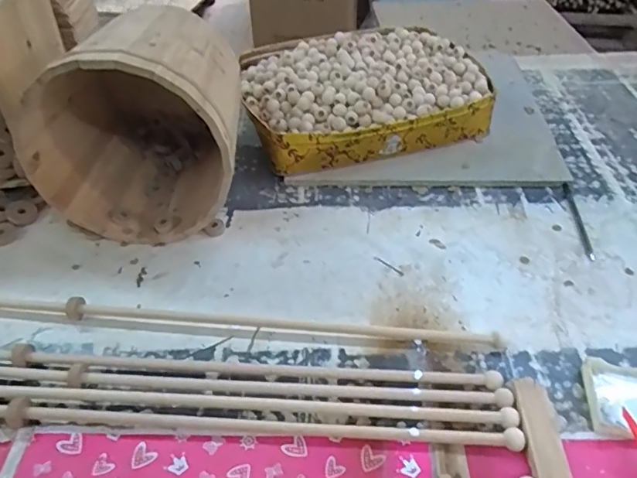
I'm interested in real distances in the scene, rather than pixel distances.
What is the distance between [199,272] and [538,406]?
38.0 cm

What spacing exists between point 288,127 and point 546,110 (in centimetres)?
43.3

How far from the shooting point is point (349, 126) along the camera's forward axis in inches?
26.97

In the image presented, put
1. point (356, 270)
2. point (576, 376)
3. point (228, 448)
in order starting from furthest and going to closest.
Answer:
point (356, 270) > point (576, 376) > point (228, 448)

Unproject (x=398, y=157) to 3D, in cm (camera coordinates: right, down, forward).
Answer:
(11.4, -11.7, 73.0)

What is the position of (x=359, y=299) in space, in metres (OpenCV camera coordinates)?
(0.045, 0.068, 0.568)

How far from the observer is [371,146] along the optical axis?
27.63 inches

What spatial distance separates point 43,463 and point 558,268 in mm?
564

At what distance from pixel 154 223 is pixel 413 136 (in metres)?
0.366

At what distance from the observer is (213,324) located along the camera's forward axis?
0.549m

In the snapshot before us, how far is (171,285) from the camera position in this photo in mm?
581

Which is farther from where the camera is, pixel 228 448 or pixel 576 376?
pixel 576 376

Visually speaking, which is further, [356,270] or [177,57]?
[356,270]

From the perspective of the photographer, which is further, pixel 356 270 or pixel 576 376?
pixel 356 270

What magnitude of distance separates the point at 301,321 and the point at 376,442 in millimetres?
150

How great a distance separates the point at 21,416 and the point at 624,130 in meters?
0.872

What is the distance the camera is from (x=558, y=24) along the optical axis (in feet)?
4.922

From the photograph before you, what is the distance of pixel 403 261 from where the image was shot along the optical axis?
0.606 meters

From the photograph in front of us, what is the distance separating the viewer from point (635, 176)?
706mm

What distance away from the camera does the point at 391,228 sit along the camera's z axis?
649 millimetres

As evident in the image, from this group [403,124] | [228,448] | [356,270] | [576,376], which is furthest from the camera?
[403,124]

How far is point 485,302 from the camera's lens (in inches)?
22.24

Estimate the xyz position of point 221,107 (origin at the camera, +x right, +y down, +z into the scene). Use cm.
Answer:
(-10.5, -14.2, 55.5)
